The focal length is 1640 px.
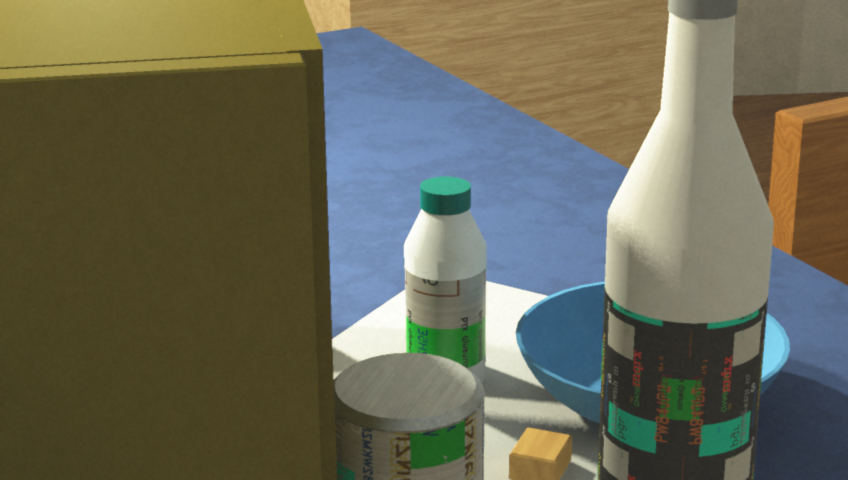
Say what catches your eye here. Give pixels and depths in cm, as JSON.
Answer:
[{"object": "block", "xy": [540, 455], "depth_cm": 88.8}]

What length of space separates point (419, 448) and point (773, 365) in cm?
29.5

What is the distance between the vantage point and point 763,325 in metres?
0.761

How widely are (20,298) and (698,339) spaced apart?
0.309 metres

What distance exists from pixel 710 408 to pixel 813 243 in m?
1.303

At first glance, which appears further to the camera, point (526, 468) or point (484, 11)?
point (484, 11)

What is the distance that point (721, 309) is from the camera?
0.736 metres

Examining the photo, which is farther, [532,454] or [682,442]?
[532,454]

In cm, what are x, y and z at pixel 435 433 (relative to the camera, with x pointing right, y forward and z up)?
(0.5, 73.8, -8.7)

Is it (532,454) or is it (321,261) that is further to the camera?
(532,454)

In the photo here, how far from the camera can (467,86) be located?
5.107ft

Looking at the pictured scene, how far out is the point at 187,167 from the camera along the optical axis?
0.581 metres

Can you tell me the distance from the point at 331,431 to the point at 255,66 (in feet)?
0.518

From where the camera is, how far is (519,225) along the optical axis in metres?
1.238

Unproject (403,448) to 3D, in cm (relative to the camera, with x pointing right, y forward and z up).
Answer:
(-0.9, 73.8, -9.4)

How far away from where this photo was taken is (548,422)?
3.137 feet

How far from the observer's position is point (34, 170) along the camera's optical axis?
57.2 centimetres

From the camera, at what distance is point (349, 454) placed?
2.466 feet
